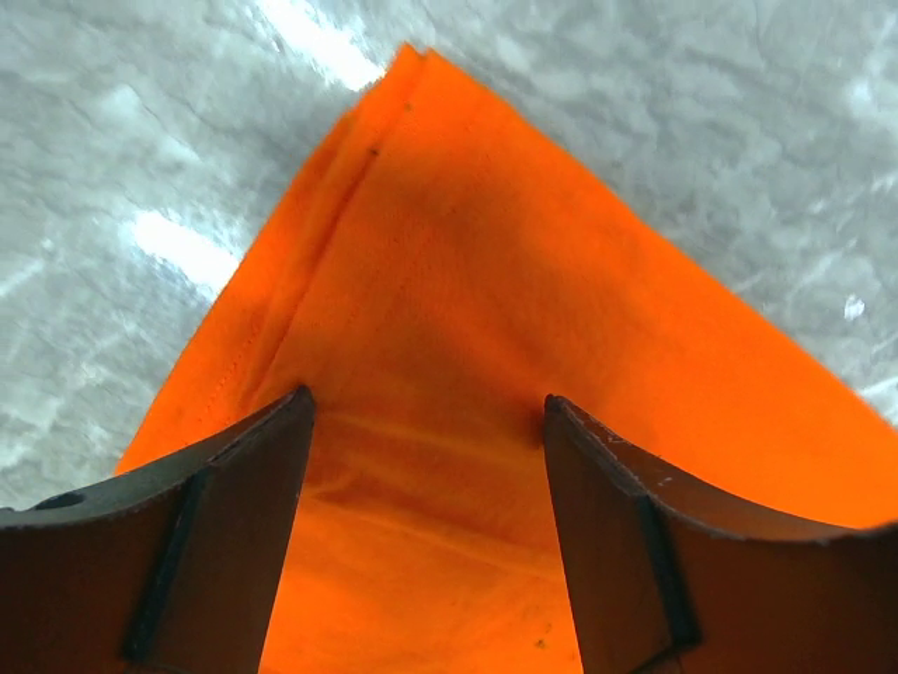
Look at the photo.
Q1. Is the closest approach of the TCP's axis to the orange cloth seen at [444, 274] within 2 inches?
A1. yes

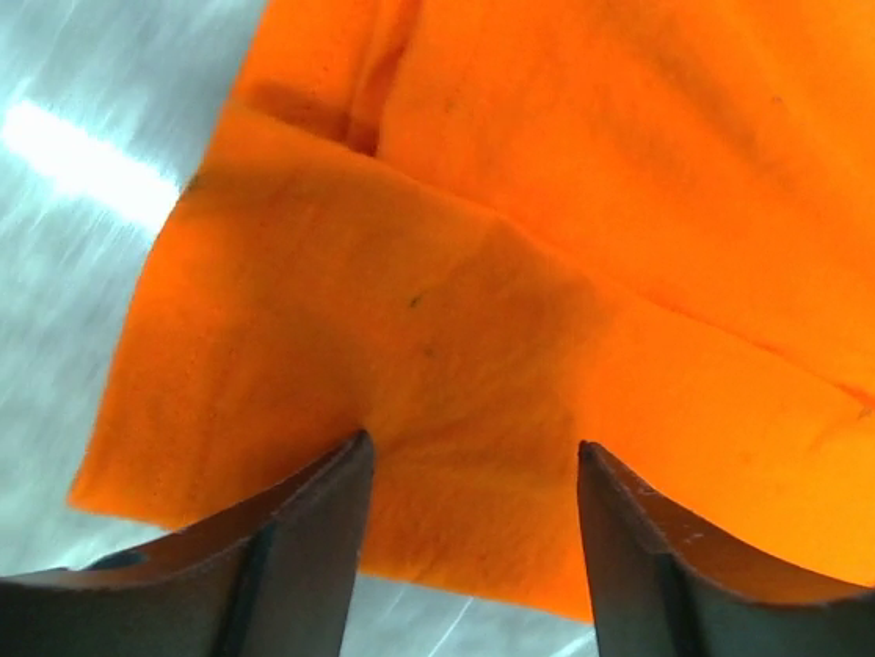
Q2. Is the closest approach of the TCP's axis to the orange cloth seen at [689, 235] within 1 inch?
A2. no

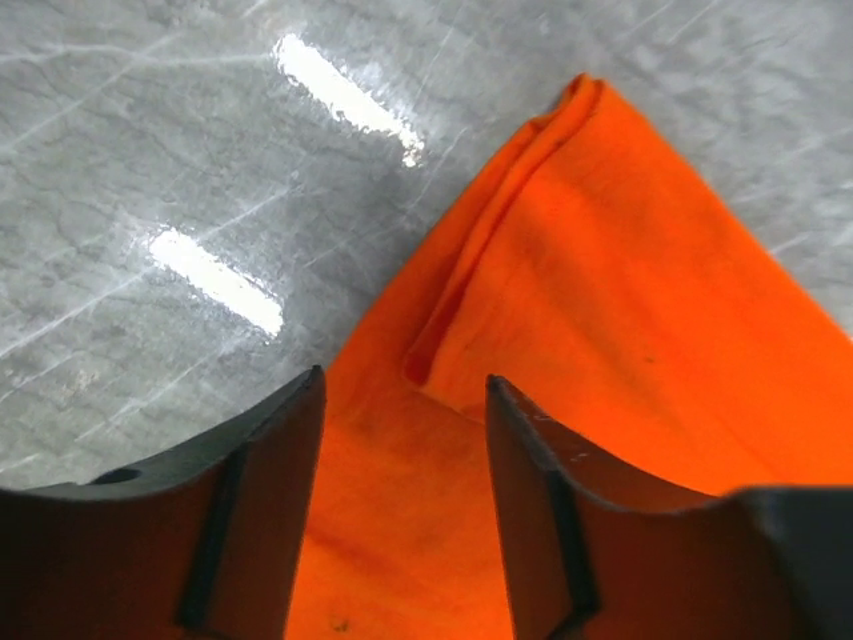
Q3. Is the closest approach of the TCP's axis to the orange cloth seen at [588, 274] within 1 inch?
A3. no

